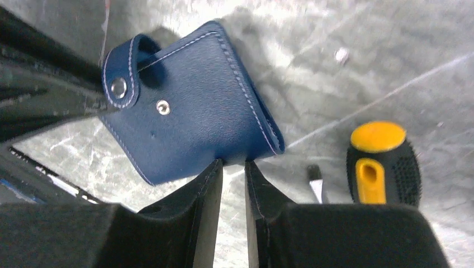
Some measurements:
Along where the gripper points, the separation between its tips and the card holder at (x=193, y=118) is 1.3 cm.
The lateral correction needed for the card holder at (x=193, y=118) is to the left.
